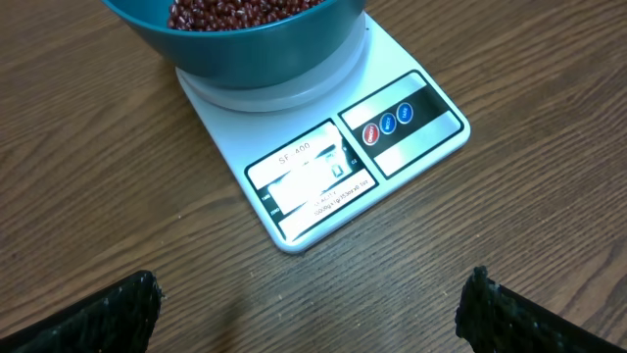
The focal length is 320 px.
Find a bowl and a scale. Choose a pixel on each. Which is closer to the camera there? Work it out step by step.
Bowl: at (256, 57), depth ≈ 15.9 cm
Scale: at (329, 136), depth ≈ 21.1 cm
Comparison: 15.9 < 21.1
Closer: bowl
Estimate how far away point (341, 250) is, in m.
0.202
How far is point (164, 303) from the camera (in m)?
0.195
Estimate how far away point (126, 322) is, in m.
0.080
